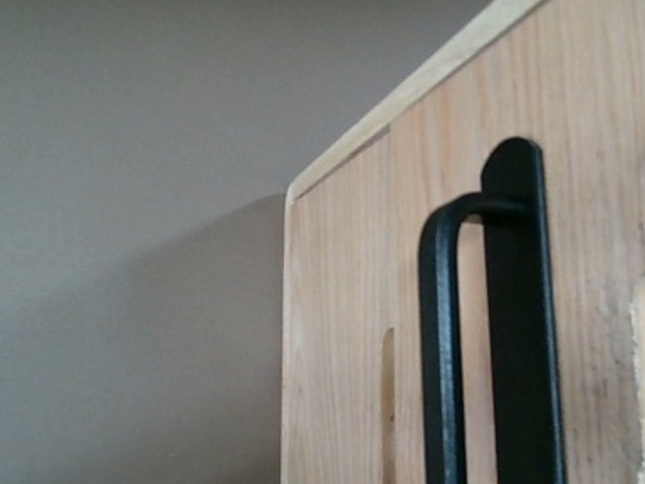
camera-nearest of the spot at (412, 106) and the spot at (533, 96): The spot at (533, 96)
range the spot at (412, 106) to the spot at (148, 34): 23.9 cm
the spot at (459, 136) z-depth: 25.1 cm
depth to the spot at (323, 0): 51.4 cm
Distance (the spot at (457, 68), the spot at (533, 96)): 5.2 cm
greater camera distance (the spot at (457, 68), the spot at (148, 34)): The spot at (148, 34)
